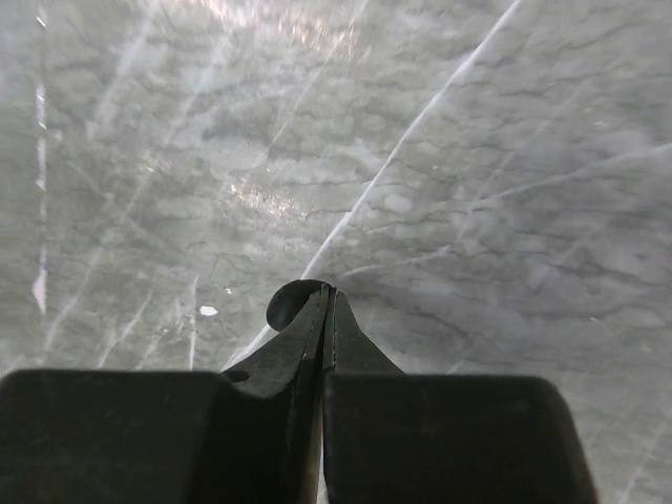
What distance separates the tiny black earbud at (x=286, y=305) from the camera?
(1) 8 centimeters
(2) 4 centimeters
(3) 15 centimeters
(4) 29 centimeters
3
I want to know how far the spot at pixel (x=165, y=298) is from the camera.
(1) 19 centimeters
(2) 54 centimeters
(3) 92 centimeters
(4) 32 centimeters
1
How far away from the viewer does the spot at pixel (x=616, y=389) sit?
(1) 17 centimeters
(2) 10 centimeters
1
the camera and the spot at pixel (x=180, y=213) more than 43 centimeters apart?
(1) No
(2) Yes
1
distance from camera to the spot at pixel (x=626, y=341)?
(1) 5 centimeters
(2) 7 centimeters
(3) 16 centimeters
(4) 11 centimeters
3
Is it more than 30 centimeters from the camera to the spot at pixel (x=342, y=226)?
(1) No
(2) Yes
1
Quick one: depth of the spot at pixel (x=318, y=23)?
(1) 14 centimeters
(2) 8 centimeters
1
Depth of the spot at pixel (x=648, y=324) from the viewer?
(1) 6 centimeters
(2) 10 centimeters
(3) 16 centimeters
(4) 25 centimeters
3
